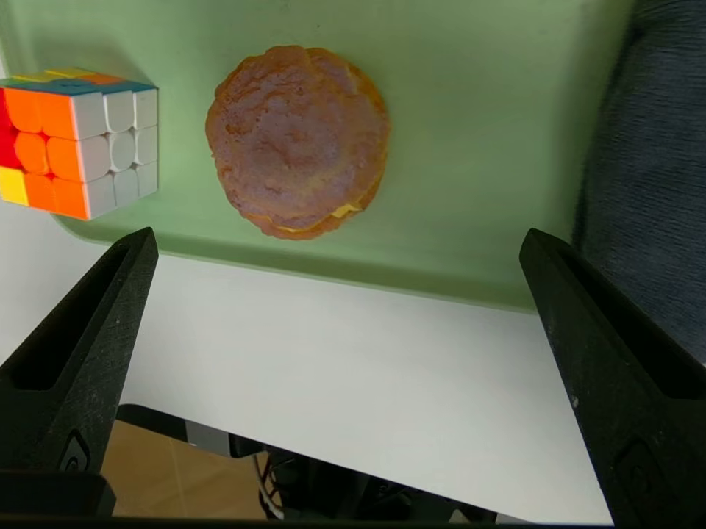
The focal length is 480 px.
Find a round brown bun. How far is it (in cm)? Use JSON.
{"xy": [296, 118], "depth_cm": 15.8}
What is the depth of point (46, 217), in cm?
31.1
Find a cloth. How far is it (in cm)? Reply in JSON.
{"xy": [668, 211], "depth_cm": 13.7}
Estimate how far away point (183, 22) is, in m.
0.22
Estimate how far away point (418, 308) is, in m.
0.23
